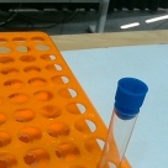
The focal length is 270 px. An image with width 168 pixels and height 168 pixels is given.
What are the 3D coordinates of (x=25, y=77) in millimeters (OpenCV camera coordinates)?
(-57, -6, 259)

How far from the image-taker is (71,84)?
10.29 inches

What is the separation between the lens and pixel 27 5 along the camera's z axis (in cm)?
218.1

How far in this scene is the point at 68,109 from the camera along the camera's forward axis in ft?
0.77

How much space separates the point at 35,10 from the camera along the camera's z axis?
88.47 inches

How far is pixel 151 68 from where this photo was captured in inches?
16.21

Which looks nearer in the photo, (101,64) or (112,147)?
(112,147)

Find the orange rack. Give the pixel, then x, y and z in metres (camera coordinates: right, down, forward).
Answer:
(16, 135), at (-0.050, 0.038, 0.195)

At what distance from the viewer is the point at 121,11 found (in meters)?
2.54

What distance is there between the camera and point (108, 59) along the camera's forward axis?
1.360ft

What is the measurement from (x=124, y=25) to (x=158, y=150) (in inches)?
82.93

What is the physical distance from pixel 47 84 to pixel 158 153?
130 millimetres

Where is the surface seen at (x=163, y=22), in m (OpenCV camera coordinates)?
(0.709, -0.542, 2.466)

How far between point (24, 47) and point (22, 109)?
114mm

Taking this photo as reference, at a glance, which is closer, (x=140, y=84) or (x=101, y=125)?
(x=140, y=84)

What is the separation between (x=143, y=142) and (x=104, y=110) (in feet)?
0.20

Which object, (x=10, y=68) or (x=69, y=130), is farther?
(x=10, y=68)

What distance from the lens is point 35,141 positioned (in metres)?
0.19
